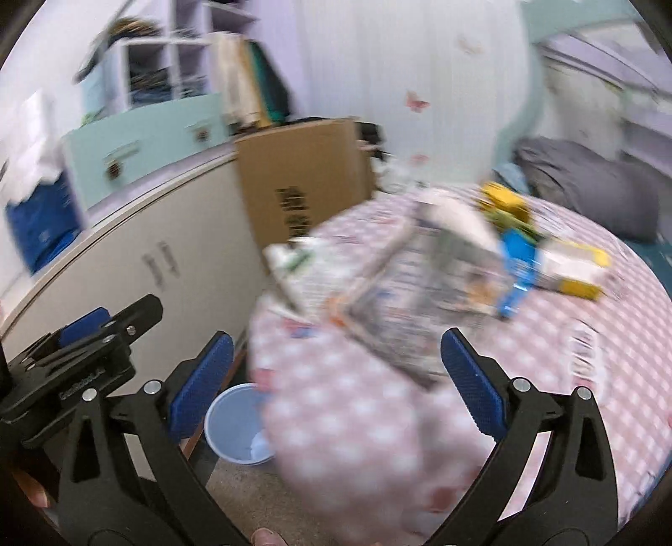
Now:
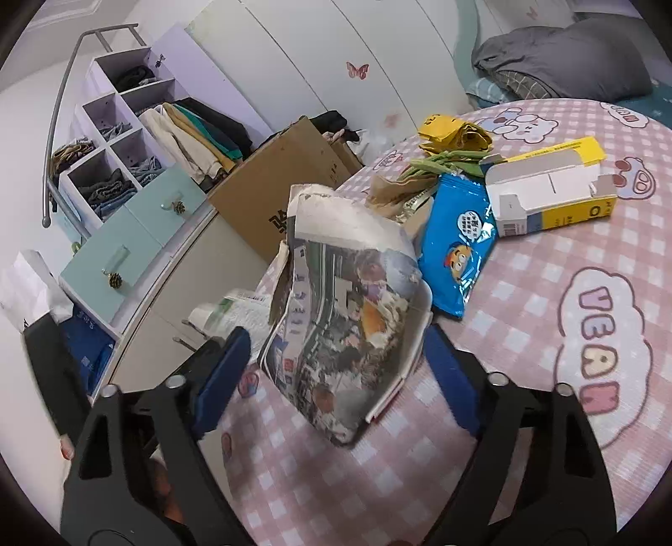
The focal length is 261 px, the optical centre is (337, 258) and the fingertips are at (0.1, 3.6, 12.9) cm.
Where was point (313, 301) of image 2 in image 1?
[427, 269]
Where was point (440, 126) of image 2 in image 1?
[503, 195]
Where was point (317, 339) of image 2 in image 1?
[426, 298]
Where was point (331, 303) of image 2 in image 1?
[443, 276]
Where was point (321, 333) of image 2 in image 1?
[430, 295]
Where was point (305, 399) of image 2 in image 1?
[404, 342]
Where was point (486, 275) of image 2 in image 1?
[522, 302]
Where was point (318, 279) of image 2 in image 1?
[439, 257]
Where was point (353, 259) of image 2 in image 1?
[477, 252]
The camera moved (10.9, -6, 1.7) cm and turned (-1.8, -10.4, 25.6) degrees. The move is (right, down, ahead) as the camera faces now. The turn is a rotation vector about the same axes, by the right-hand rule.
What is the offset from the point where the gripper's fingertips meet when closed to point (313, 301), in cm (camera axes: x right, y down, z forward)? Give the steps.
Same point in image 1: (427, 269)
Lens distortion: small
Corrected for the turn = (427, 269) rotated by (1.8, 10.4, -25.6) degrees = (476, 207)
Parallax in x = 476 - 313 = 163 px
Pixels from centre = 476 - 337 = 139 px
Depth = (focal length × move right - pixels from centre × move ahead) / parallax = (261 × 10.9 - 139 × 1.7) / 163 = (2844.9 - 236.3) / 163 = 2608.6 / 163 = 16.0 cm
Right of the camera = (x - centre x) × depth / focal length = (313 - 337) × 16.0 / 261 = -1.5 cm
Down from the camera = (y - centre y) × depth / focal length = (301 - 258) × 16.0 / 261 = 2.6 cm
From the fingertips = (right, down, depth) - fingertips = (-1.5, 2.6, 16.0) - (0.1, 3.6, 12.9) = (-1.6, -1.0, 3.1) cm
Between the fingers? no
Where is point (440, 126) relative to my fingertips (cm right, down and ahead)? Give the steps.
Same point in image 1: (503, 195)
Lens distortion: too large to triangulate
Depth ≈ 24.0 cm
Right of the camera ≈ 11.2 cm
Down from the camera ≈ -14.3 cm
From the fingertips = (right, down, depth) - fingertips = (11.2, -14.3, 24.0) - (0.1, 3.6, 12.9) = (11.1, -17.9, 11.1) cm
Between the fingers? no
